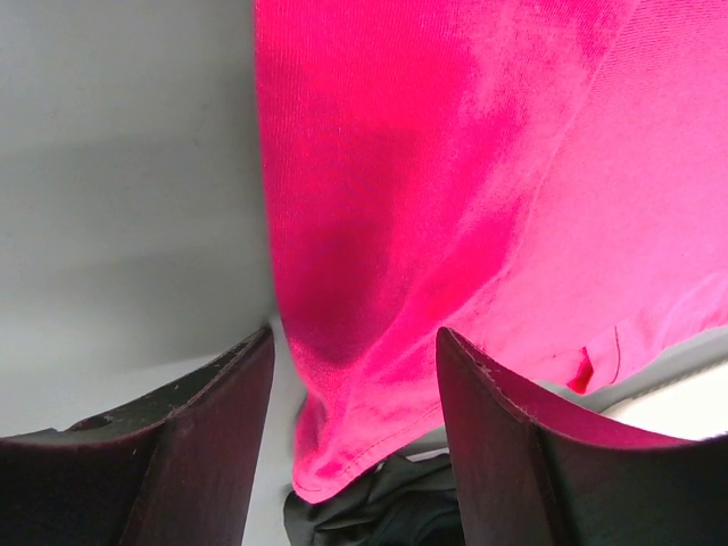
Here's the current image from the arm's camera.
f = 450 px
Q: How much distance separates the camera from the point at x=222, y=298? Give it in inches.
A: 5.2 in
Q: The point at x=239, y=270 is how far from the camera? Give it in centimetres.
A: 12.8 cm
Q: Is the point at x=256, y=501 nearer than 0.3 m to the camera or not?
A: yes
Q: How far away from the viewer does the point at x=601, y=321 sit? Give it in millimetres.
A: 219 mm
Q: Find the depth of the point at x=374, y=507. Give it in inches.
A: 9.5 in
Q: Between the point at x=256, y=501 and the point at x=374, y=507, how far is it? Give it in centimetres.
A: 6.3 cm
